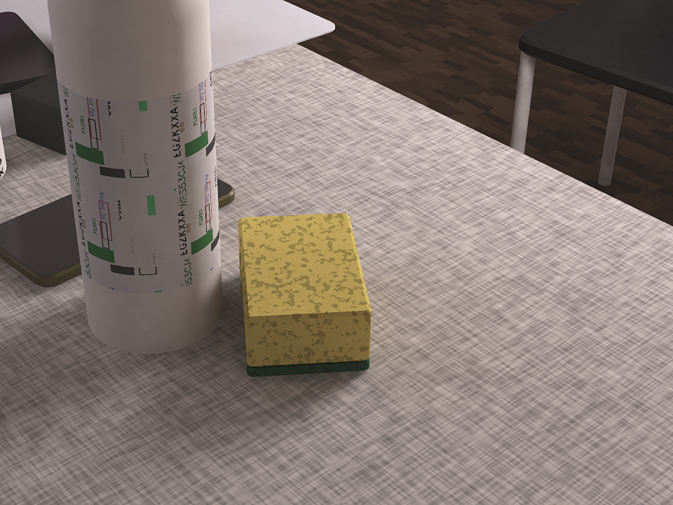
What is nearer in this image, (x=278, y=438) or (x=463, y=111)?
(x=278, y=438)

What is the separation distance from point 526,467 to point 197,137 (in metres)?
0.23

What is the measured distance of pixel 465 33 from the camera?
3242 millimetres

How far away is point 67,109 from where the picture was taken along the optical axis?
0.55 m

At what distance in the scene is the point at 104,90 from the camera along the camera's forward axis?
20.79 inches

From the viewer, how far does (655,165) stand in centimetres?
261.0

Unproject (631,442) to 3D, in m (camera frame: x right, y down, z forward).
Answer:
(0.146, 0.094, 0.562)

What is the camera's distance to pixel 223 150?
80.6cm

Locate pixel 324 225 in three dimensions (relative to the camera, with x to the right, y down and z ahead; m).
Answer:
(-0.007, -0.015, 0.652)

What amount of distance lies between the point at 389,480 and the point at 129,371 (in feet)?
0.51

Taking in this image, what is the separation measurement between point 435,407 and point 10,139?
15.78 inches

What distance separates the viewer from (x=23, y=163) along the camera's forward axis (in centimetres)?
78.5

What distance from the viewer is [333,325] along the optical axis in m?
0.58

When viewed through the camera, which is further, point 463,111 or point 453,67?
point 453,67

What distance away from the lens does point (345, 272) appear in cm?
61.2

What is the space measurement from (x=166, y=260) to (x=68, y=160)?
7.0 cm

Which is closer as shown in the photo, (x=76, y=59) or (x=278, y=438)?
(x=76, y=59)

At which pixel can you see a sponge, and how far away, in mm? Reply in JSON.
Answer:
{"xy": [303, 295], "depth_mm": 594}
